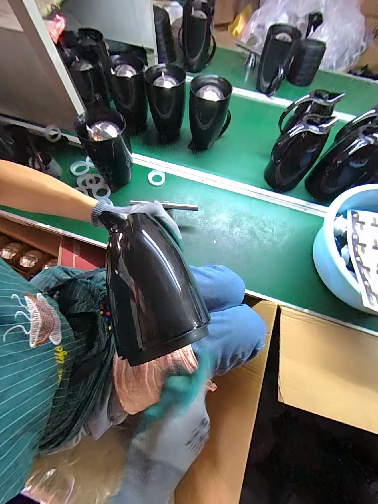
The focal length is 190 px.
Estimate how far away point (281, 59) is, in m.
0.72
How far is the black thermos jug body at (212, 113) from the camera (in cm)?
65.0
